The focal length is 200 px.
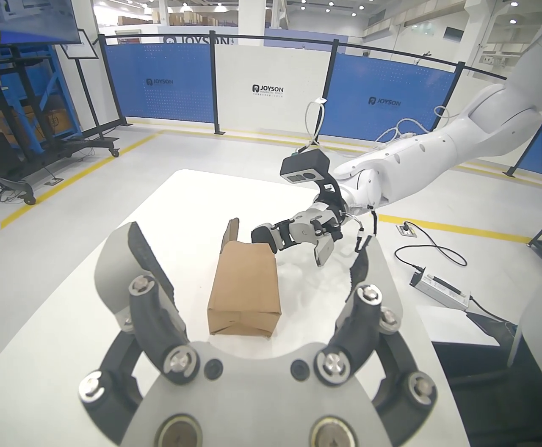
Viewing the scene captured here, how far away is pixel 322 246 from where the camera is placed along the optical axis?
0.962ft

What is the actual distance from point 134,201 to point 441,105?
3.548m

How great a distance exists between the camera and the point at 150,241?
406 millimetres

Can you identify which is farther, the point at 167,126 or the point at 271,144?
the point at 167,126

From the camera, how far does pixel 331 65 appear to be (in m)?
2.264

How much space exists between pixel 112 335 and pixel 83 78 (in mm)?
3121

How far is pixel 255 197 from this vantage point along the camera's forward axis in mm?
566

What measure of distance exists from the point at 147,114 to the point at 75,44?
122.5 cm

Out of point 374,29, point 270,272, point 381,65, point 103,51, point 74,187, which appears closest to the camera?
point 270,272

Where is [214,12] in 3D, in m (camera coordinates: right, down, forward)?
(-0.792, -3.858, 3.384)

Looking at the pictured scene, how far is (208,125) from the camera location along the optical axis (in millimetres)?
2972

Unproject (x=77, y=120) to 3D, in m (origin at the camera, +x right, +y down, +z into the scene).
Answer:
(-2.137, -1.256, 2.237)

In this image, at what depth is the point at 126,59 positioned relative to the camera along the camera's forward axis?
8.188 feet

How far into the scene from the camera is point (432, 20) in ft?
10.596

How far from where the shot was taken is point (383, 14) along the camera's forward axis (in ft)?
12.080

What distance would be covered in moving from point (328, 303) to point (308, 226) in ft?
0.457

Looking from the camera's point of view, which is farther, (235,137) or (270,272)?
(235,137)

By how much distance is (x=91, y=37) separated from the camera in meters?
2.228

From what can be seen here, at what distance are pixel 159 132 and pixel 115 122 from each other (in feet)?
2.442

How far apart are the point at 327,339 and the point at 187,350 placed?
0.946 feet

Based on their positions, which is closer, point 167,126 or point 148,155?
point 148,155

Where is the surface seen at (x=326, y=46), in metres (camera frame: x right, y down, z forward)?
(0.776, -2.070, 2.208)

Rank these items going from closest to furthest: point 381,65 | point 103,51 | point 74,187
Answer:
point 74,187 → point 381,65 → point 103,51
